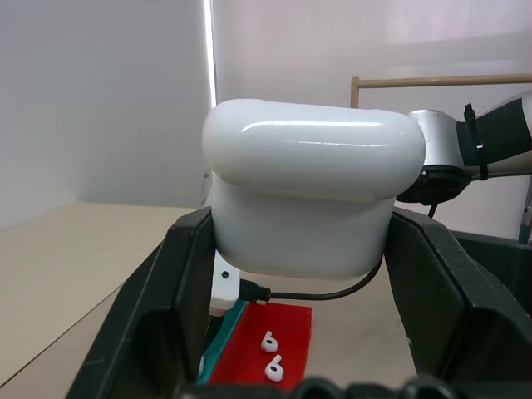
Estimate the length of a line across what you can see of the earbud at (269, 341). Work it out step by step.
Real size ≈ 2.2 cm
Edge pixels: (269, 331), (269, 352)
Size in the image = 352 − 331 = 21 px
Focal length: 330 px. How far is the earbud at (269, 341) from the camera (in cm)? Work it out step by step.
Depth = focal length × real size / size in the image = 330 × 2.2 / 21 = 34.6 cm
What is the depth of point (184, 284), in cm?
6.5
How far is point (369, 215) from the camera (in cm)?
8.4
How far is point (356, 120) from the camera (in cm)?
7.4
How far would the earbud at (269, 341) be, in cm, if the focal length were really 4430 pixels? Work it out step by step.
Depth = focal length × real size / size in the image = 4430 × 2.2 / 21 = 464.1 cm
